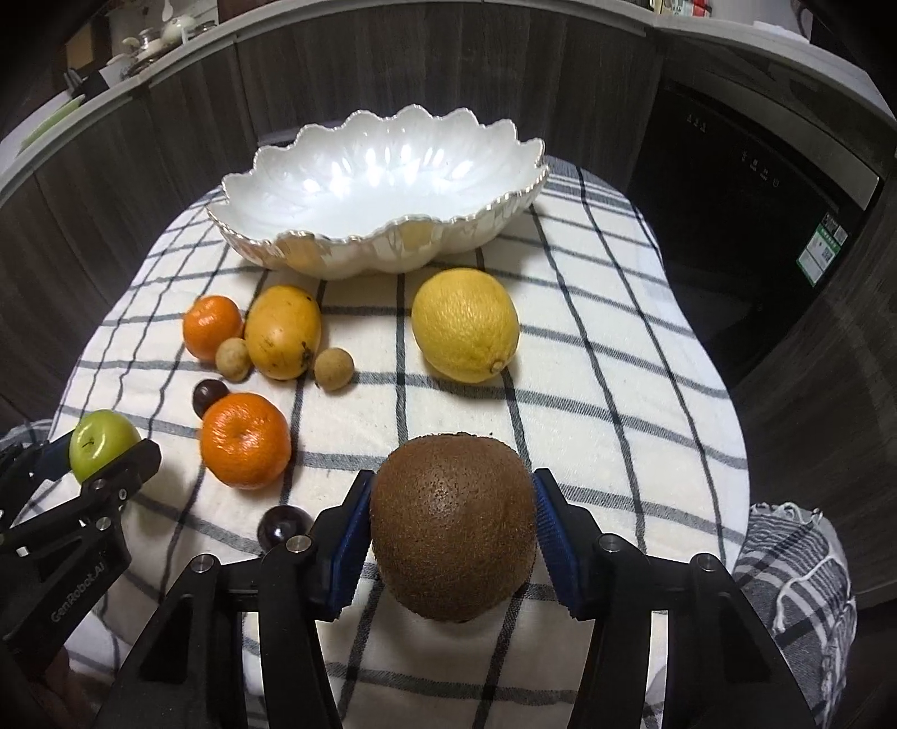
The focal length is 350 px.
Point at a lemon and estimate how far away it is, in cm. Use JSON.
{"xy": [465, 325], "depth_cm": 15.5}
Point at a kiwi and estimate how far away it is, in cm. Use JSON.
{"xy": [453, 502], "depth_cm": 8.7}
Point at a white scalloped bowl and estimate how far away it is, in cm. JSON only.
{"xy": [371, 193], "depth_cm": 29.8}
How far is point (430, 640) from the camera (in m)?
0.121
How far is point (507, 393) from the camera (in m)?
0.189
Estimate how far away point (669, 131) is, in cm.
45.3
